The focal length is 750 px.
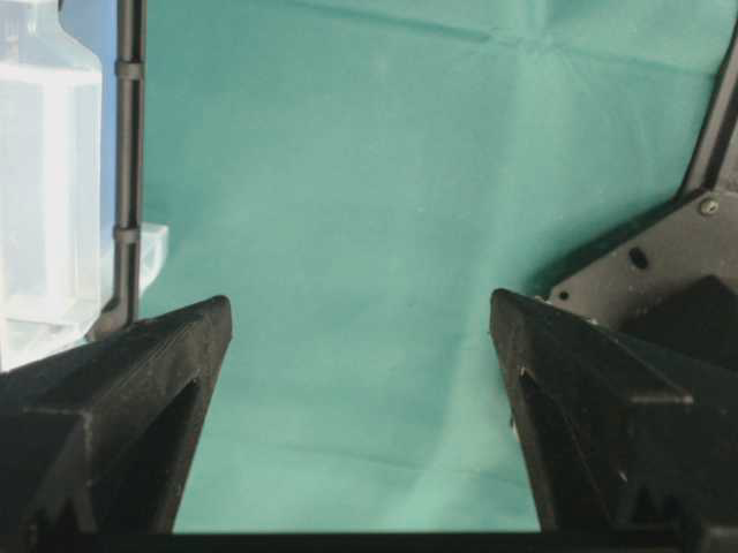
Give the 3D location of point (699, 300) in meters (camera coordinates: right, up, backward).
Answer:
(0.161, -0.006, -0.359)

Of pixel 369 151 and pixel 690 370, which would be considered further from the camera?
pixel 369 151

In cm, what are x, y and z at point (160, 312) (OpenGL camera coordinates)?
(-10.8, -1.4, -39.7)

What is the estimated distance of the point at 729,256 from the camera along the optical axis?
1.203 ft

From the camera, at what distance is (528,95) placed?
0.352 meters

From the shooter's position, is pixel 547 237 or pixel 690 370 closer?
pixel 690 370

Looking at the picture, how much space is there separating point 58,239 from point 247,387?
21.3cm

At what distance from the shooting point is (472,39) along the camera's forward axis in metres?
0.343

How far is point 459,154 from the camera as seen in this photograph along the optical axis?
364mm

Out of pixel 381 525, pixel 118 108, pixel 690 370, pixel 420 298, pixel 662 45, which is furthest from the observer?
pixel 381 525

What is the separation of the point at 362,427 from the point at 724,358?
0.636 ft

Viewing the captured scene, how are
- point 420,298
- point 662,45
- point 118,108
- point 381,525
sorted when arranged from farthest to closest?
point 381,525 → point 420,298 → point 662,45 → point 118,108

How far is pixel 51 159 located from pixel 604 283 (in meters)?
0.264

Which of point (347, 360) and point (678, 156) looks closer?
point (678, 156)

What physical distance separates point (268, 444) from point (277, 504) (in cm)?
4.2

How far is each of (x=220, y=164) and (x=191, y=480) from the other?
191mm

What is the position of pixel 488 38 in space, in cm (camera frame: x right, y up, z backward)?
(5.7, 11.4, -34.3)

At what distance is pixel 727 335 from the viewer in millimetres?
328

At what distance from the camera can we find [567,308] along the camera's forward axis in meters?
0.375

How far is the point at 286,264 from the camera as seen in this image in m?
0.387

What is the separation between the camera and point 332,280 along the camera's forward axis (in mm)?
390

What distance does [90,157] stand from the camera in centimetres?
21.2

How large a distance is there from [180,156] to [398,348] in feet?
0.494
